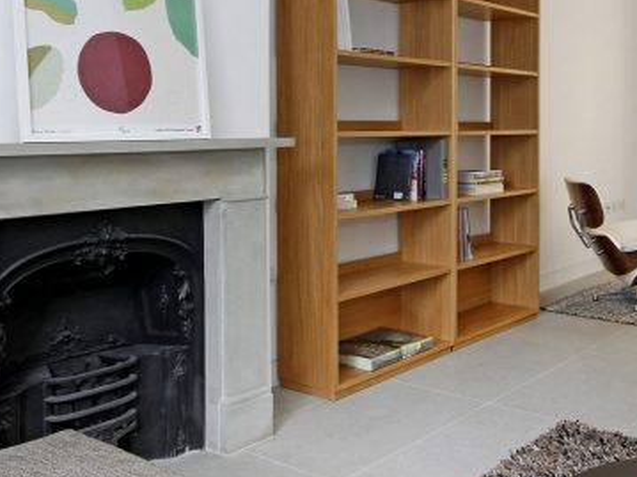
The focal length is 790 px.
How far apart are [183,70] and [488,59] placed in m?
2.57

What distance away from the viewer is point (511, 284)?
194 inches

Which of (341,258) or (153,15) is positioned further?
(341,258)

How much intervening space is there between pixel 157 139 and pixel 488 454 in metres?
1.61

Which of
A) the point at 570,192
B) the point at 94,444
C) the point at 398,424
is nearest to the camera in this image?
the point at 94,444

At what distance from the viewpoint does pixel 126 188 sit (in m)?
2.74

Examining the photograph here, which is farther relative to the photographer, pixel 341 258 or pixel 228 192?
pixel 341 258

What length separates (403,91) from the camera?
428cm

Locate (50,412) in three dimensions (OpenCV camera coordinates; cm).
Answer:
(-81, 53, 282)

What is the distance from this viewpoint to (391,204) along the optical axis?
3932 mm

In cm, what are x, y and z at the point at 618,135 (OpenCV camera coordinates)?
(263, -88, 653)

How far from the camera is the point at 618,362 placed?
12.6ft

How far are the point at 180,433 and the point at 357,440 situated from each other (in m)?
0.64

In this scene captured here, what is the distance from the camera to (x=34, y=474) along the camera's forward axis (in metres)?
1.83

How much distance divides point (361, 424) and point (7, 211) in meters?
1.56

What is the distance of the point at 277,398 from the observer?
146 inches

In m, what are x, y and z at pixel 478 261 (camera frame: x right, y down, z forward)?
(0.90, 0.13, 4.36)

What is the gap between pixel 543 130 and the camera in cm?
549

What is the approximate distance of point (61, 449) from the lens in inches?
77.4

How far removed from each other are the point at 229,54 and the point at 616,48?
4.47 m

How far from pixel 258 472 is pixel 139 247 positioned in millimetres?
873

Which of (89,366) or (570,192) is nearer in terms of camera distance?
(89,366)

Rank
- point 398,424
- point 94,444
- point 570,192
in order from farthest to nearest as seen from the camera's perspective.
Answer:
point 570,192 → point 398,424 → point 94,444
